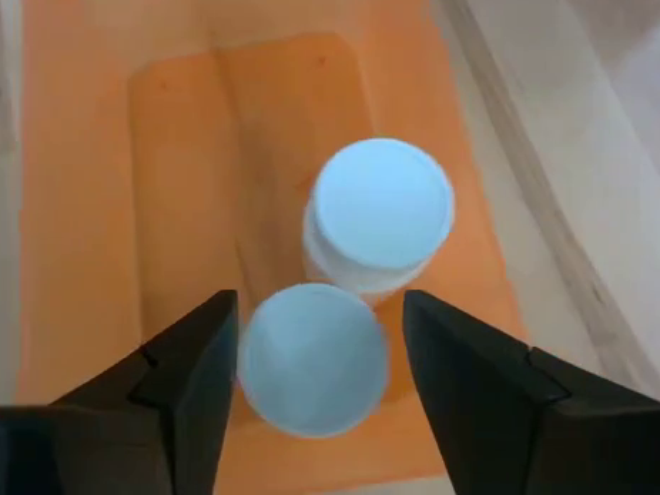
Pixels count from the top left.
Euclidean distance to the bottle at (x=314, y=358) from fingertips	1.1 centimetres.
